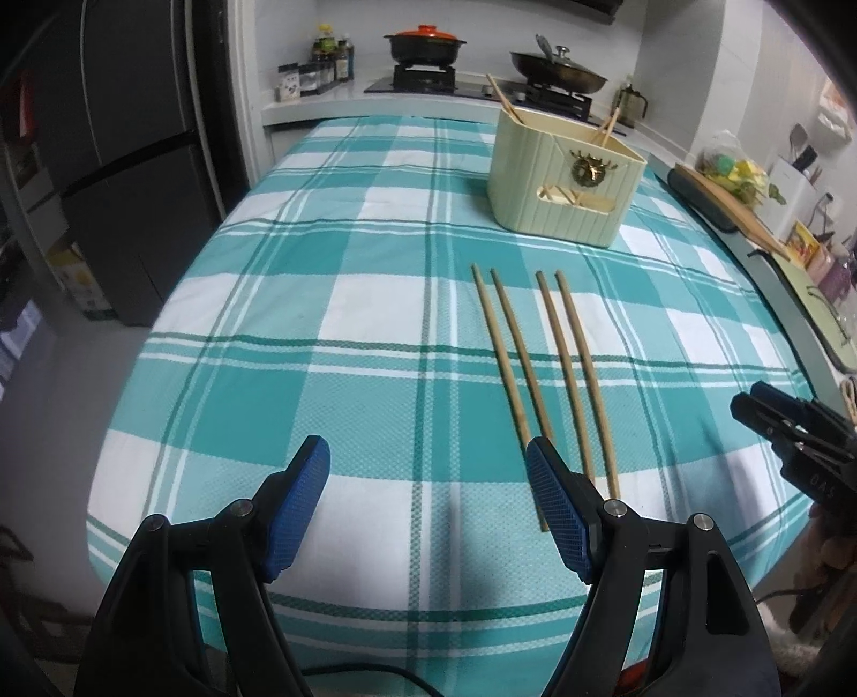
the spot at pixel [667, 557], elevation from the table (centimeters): 11.3
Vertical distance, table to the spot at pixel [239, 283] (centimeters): 0.0
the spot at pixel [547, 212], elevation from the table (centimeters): 3.1
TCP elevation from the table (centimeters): 6.1
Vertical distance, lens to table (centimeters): 18.6
